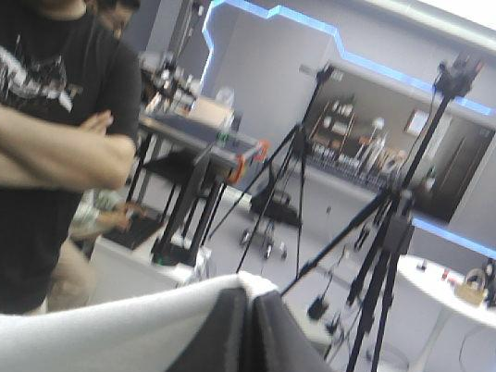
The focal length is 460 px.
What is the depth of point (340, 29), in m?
4.542
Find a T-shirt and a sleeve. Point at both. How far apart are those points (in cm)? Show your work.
T-shirt: at (60, 71), depth ≈ 72.1 cm
Sleeve: at (119, 97), depth ≈ 79.1 cm
Difference in the image plane ≈ 7.7 cm
Depth difference = 79.1 − 72.1 = 7.0 cm
Straight-line distance = √(difference in the image plane² + depth difference²) = √(7.7² + 7.0²) = 10.4 cm
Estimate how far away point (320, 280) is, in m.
3.519
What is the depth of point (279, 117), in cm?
445.8
